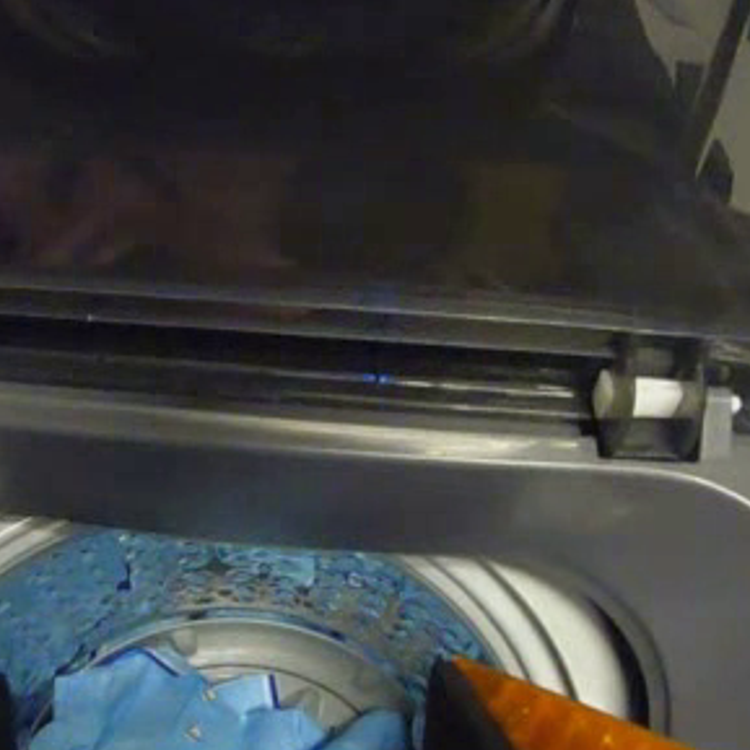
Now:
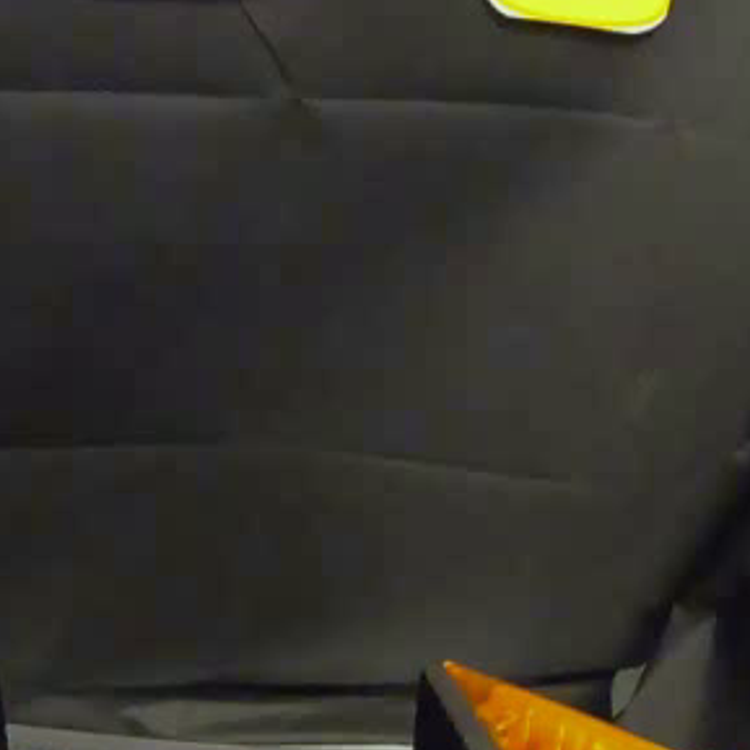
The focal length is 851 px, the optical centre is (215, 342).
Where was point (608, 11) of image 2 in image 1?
out of view
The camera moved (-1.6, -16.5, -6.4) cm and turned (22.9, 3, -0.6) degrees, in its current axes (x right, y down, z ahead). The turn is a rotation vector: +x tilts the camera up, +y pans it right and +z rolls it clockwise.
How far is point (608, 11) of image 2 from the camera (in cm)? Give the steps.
In image 1: out of view, so can't triangulate
Depth by eye ~ 54.2 cm
